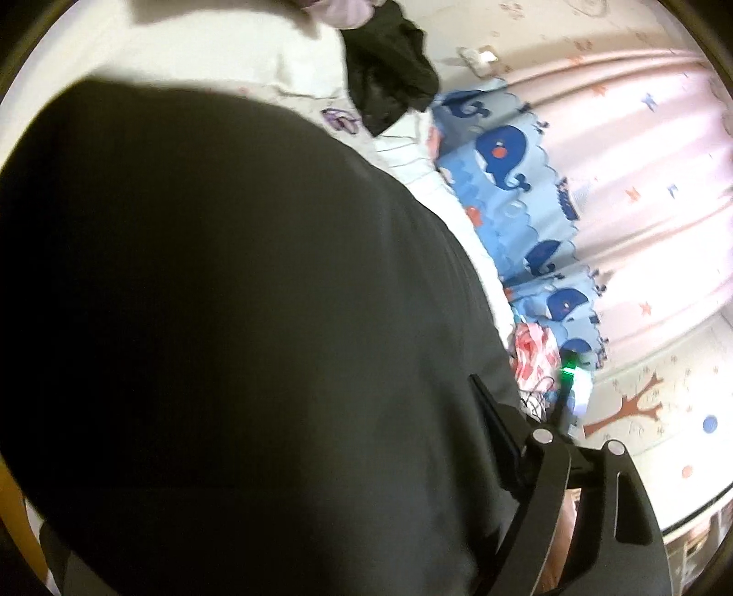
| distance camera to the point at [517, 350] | 36 in |
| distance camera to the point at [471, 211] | 40 in |
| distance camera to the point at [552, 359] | 41 in |
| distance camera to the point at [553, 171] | 33 in |
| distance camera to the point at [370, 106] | 21 in |
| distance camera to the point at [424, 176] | 29 in |
